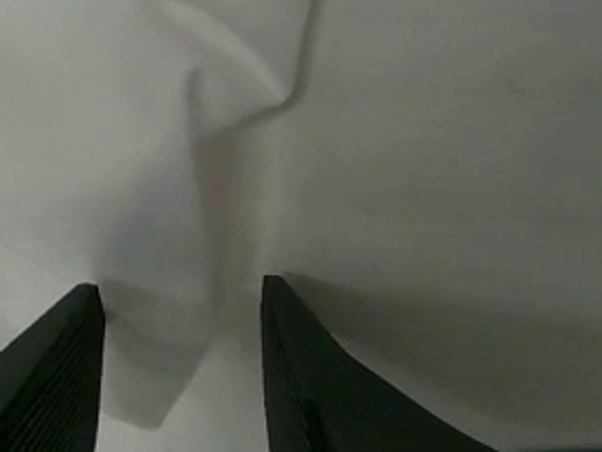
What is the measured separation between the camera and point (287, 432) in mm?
125

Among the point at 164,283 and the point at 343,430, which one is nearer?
the point at 343,430

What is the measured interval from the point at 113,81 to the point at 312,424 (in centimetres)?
8.7

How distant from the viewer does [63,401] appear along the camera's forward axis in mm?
117

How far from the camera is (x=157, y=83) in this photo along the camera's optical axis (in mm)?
151

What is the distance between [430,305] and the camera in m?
0.136

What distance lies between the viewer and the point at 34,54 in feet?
0.554

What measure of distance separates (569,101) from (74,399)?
0.080 metres

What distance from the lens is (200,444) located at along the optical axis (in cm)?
17.7

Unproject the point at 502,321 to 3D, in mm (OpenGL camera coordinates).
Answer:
(28, -13, -130)

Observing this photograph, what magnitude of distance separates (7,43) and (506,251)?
0.353 feet

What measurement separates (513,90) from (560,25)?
1.0 centimetres

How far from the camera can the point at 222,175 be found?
0.151 meters

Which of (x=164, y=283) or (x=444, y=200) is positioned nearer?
(x=444, y=200)

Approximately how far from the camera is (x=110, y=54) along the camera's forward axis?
15.6cm

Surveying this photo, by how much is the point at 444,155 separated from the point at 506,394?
0.119 feet

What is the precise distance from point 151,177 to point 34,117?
3.3cm

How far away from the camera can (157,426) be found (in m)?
0.183

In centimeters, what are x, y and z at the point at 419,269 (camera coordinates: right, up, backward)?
(1.7, -0.6, -13.5)

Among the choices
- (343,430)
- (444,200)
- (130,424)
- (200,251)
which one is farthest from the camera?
(130,424)

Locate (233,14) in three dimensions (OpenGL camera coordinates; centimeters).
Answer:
(-1.1, 3.4, -13.8)

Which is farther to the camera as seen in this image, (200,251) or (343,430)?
(200,251)

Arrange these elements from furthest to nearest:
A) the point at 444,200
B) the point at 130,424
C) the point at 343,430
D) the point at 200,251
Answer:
1. the point at 130,424
2. the point at 200,251
3. the point at 444,200
4. the point at 343,430
